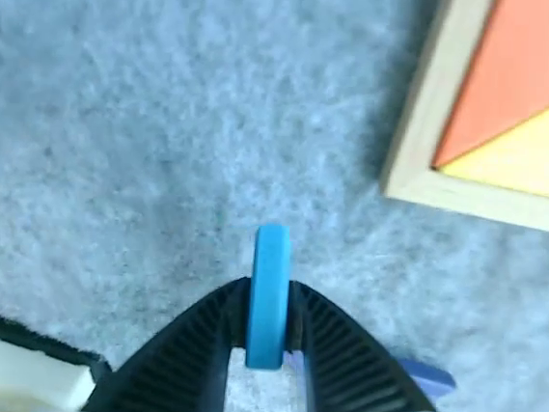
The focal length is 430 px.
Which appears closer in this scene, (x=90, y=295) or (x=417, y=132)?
(x=417, y=132)

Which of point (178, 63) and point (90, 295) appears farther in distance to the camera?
point (90, 295)

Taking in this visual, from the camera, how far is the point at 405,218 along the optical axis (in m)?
0.13

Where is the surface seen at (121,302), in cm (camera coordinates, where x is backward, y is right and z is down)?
(-14.4, -5.0, 3.2)

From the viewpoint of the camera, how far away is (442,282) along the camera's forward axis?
0.14m

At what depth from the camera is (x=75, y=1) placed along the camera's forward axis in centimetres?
11.1

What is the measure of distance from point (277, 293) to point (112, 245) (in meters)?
0.06

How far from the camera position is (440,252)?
0.14 m

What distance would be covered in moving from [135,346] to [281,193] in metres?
0.07

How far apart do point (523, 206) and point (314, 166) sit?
0.195ft

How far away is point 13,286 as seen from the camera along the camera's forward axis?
14.3cm

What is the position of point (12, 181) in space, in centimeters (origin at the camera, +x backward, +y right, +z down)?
(-13.0, -7.6, -0.7)

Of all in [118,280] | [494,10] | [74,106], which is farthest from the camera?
[118,280]

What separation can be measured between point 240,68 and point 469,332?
113 millimetres

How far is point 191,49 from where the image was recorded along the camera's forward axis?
11.4 centimetres

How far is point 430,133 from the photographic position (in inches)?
4.42

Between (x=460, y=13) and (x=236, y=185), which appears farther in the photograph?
(x=236, y=185)

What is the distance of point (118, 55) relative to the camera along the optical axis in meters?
0.12

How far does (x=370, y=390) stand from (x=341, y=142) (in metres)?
0.07

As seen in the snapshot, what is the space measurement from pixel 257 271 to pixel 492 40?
0.08m

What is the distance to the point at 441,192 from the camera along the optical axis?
0.12 m

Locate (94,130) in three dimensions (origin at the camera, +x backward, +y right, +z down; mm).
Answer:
(-123, -50, -21)

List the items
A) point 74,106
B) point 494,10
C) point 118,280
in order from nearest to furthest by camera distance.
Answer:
1. point 494,10
2. point 74,106
3. point 118,280
